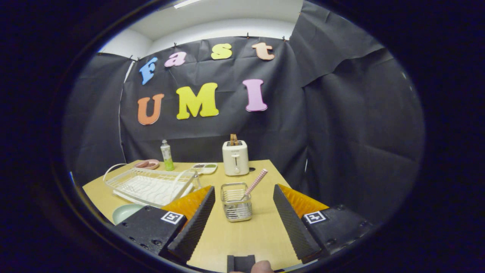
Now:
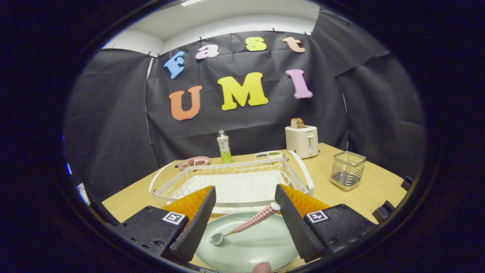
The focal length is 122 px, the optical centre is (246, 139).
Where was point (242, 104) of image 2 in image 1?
[194, 114]
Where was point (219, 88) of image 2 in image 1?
[176, 98]
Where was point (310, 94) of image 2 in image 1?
[264, 107]
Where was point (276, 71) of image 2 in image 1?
[234, 81]
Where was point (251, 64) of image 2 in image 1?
[210, 73]
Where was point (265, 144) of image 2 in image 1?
[212, 155]
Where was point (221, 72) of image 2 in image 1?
[181, 81]
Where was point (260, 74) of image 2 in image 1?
[215, 85]
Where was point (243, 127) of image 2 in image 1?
[192, 137]
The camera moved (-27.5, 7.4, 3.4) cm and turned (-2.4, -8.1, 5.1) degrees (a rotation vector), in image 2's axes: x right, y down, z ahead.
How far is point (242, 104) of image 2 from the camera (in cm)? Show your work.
In image 1: (194, 114)
Lens distortion: too large to triangulate
Estimated depth ≈ 87.9 cm
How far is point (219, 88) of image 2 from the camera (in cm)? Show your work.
In image 1: (176, 98)
Lens distortion: too large to triangulate
Estimated depth ≈ 86.4 cm
